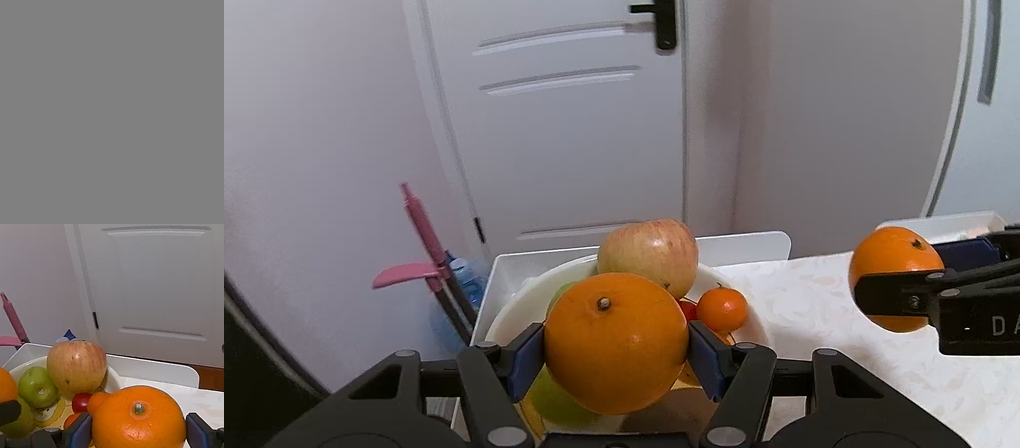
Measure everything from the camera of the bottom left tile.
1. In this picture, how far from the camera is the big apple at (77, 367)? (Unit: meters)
0.278 meters
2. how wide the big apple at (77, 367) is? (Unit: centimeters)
7.0 centimeters
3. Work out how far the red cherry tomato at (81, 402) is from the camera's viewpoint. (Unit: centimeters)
29.5 centimeters
